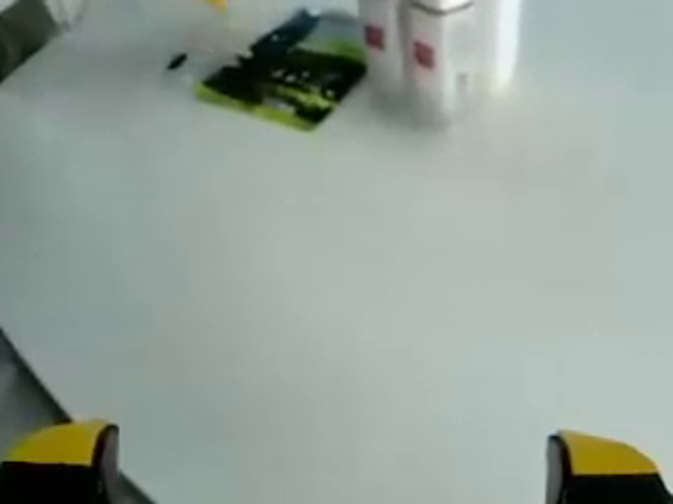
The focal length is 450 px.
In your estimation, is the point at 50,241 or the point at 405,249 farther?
the point at 50,241

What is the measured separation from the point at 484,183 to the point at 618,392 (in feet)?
0.421

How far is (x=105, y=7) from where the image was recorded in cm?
53.3

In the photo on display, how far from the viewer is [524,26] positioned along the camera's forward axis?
32.4cm

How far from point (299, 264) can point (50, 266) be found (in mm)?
164

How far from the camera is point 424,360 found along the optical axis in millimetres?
182

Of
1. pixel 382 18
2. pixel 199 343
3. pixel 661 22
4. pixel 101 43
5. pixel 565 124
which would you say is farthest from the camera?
pixel 101 43

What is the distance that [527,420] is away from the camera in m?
0.160

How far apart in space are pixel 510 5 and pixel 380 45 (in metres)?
0.081

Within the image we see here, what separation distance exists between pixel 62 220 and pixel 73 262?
4.5 cm

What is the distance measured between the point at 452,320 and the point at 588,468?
0.109 meters

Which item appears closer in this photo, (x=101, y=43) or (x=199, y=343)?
(x=199, y=343)

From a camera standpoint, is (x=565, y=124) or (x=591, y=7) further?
(x=591, y=7)

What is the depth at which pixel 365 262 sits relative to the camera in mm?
215

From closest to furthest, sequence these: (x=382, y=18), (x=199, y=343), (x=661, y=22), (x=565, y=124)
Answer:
1. (x=199, y=343)
2. (x=382, y=18)
3. (x=565, y=124)
4. (x=661, y=22)

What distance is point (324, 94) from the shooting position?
0.293 m

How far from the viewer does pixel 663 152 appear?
22.7cm

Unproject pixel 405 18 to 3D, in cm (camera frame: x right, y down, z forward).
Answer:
(3.9, -12.7, 22.0)

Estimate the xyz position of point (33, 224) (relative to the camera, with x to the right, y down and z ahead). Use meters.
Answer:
(-0.217, -0.017, 0.270)

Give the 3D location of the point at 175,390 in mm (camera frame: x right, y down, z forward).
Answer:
(-72, 64, 188)

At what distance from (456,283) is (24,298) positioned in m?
0.251

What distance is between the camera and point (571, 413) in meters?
0.158

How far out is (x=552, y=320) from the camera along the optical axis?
18.3cm
